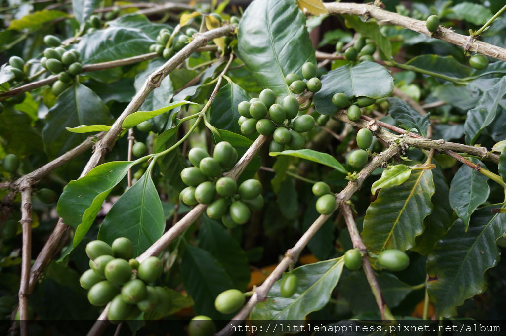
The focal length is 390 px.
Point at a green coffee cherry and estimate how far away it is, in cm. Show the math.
Pixel: (394, 260)
Edges: (378, 257), (408, 263)
Size in pixels = √((408 - 378)² + (263 - 257)²) = 31 px
Actual size ≈ 1.5 cm
Depth = focal length · actual size / size in pixels = 390 · 1.5 / 31 = 18.9 cm
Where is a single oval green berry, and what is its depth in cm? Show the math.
Pixel: (229, 301)
Edges: (215, 307), (244, 295)
Size in pixels = √((244 - 215)² + (307 - 295)²) = 31 px
Actual size ≈ 1.4 cm
Depth = focal length · actual size / size in pixels = 390 · 1.4 / 31 = 17.6 cm
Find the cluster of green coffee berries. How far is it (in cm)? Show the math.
Pixel: (123, 280)
Edges: (86, 250), (163, 313)
Size in pixels = √((163 - 86)² + (313 - 250)²) = 99 px
Actual size ≈ 4.5 cm
Depth = focal length · actual size / size in pixels = 390 · 4.5 / 99 = 17.7 cm
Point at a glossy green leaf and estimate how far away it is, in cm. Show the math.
Pixel: (304, 294)
Edges: (251, 319), (343, 266)
Size in pixels = √((343 - 251)² + (319 - 266)²) = 106 px
Actual size ≈ 5.6 cm
Depth = focal length · actual size / size in pixels = 390 · 5.6 / 106 = 20.6 cm
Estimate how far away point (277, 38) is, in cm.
26.8
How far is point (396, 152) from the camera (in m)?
0.224
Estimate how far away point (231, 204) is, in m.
0.204
